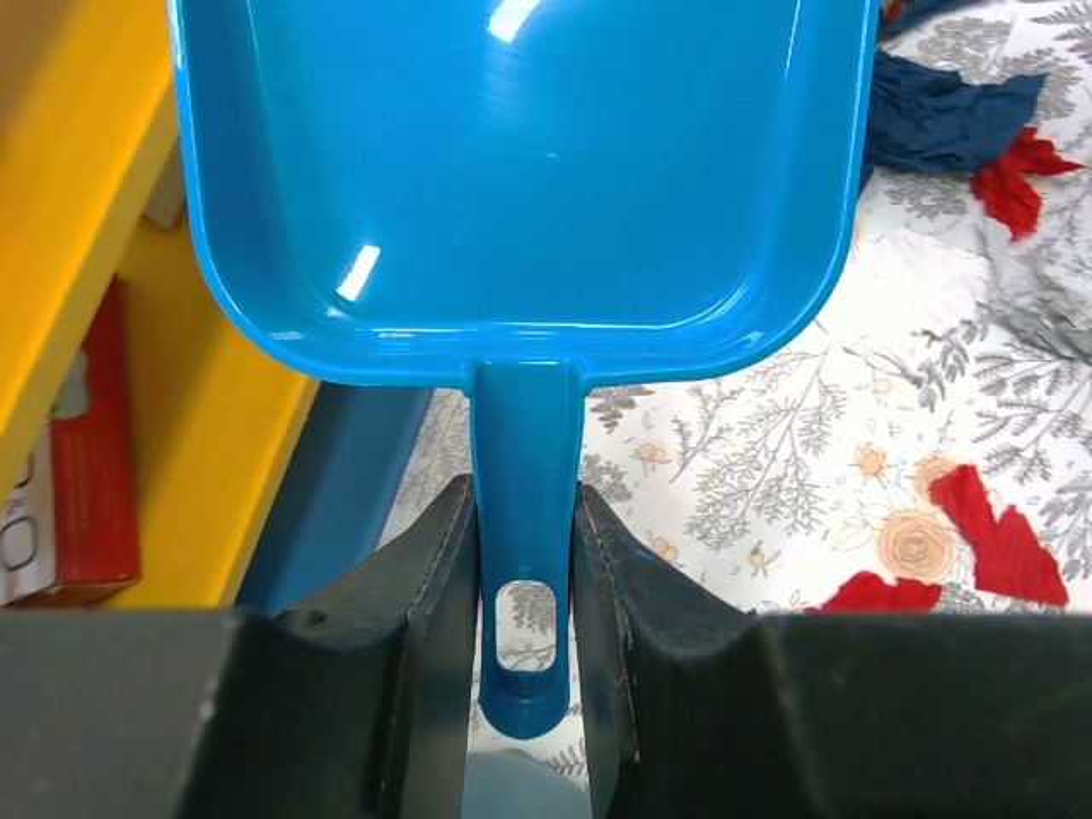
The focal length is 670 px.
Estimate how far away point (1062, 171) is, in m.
0.414
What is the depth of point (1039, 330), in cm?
39.2
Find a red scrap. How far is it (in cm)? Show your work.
Location: (1014, 203)
Endpoints: (992, 215), (1055, 152)
Span in the image = √((1055 - 992)² + (215 - 152)²) = 89 px
True span ≈ 5.7 cm
Depth = focal length · true span / span in the image = 670 · 5.7 / 89 = 42.9 cm
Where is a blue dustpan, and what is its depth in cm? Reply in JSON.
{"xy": [517, 203], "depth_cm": 13.2}
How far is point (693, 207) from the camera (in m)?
0.132
